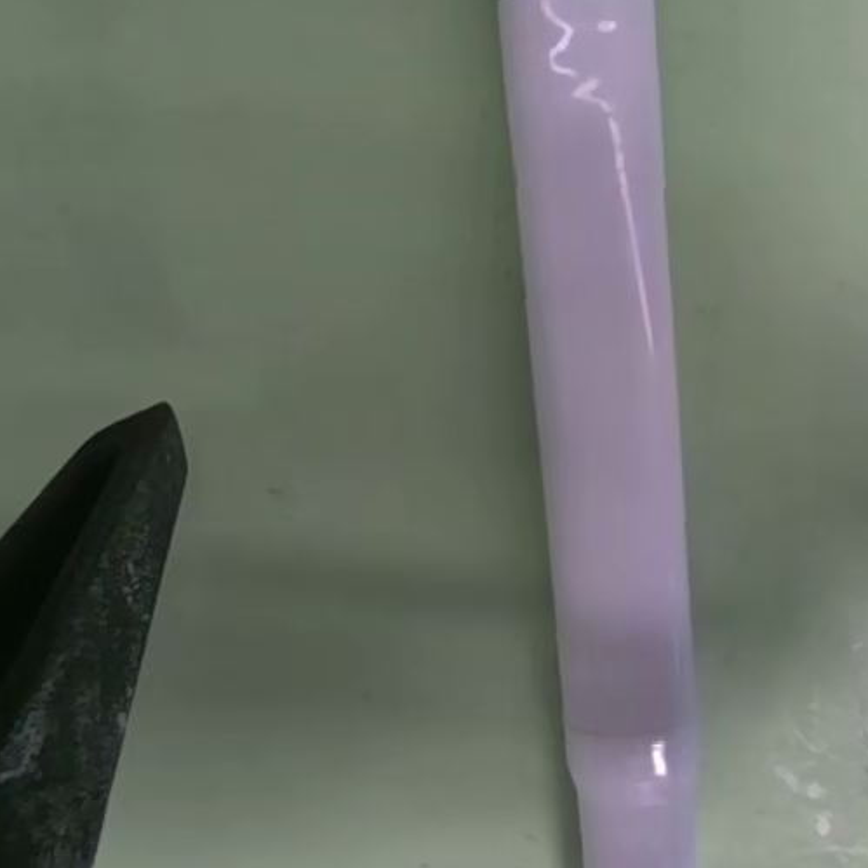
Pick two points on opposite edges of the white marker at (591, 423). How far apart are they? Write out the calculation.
Physical size ≈ 1.6 cm
Edges: (537, 428), (679, 417)
Size in pixels = √((679 − 537)² + (428 − 417)²) = 142 px
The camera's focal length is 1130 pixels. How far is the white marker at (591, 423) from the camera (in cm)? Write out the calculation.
Depth = focal length × physical size / size in pixels = 1130 × 1.6 / 142 = 12.7 cm
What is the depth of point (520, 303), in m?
0.13
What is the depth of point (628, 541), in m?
0.12
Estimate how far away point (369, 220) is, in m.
0.13
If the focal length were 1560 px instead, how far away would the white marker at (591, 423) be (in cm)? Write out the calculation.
Depth = focal length × physical size / size in pixels = 1560 × 1.6 / 142 = 17.6 cm
